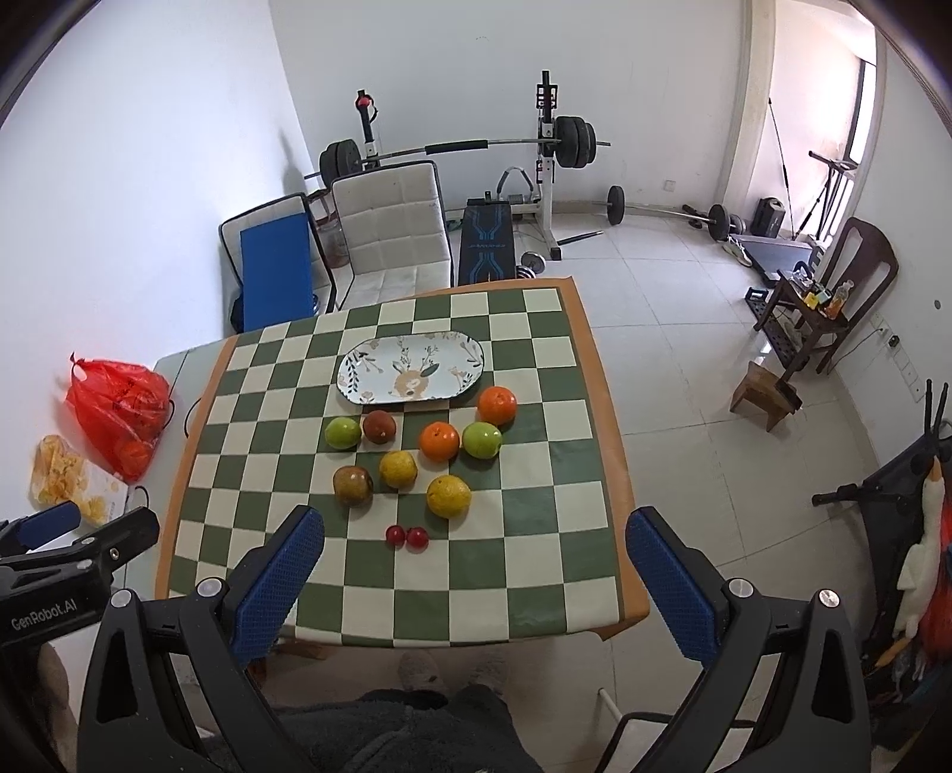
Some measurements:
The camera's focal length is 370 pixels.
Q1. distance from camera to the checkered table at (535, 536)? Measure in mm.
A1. 501 millimeters

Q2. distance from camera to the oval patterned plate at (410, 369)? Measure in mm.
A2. 681 millimeters

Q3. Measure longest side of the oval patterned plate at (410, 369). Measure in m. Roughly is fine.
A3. 0.29 meters

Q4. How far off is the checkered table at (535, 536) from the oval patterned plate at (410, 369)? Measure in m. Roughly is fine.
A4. 0.38 meters

